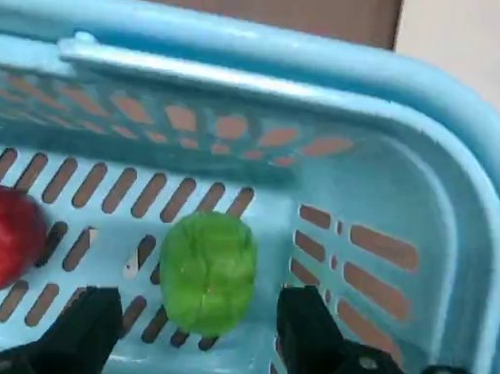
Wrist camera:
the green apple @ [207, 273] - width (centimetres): 6.0
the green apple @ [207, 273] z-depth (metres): 0.206
